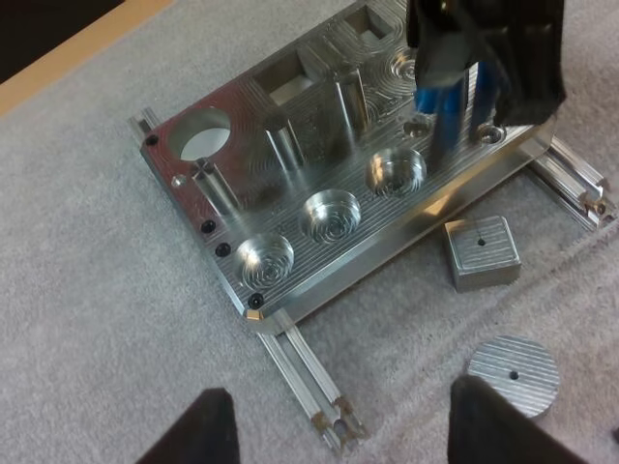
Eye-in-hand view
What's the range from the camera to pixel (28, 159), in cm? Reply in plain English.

Pixel (28, 159) is at a depth of 54 cm.

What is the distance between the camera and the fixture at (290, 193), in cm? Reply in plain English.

Relative to the camera, the fixture at (290, 193) sits at a depth of 40 cm.

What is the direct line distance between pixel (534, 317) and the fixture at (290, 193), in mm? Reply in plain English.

The actual distance between pixel (534, 317) and the fixture at (290, 193) is close to 178 mm.

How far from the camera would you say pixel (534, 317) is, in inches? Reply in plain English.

Pixel (534, 317) has a depth from the camera of 15 in.

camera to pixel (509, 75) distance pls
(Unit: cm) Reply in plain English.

From where the picture was taken, pixel (509, 75) is about 22 cm away.

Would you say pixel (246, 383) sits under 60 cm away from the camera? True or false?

true

